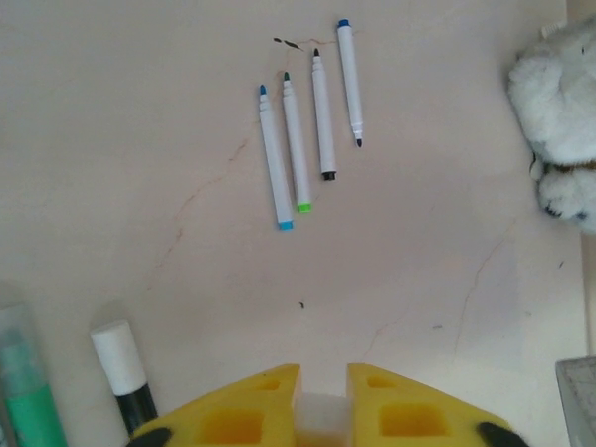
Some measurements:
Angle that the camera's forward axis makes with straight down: 35°
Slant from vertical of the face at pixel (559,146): 0°
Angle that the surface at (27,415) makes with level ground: 5°
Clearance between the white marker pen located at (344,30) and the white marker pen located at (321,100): 21 mm
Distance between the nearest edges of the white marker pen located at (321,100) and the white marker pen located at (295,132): 14 mm
